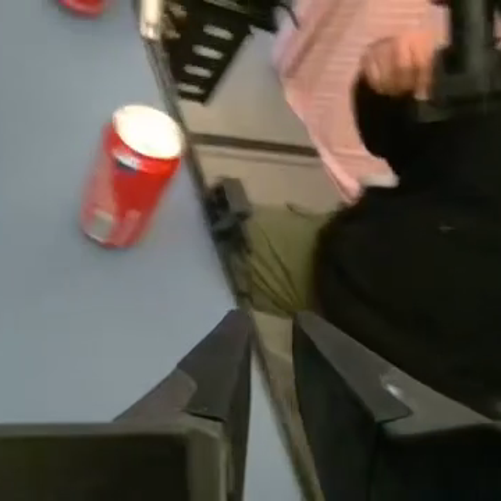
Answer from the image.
required lateral move for the can at [144, 139] - Left
the can at [144, 139] along-axis offset from the jaw tips - 266 mm
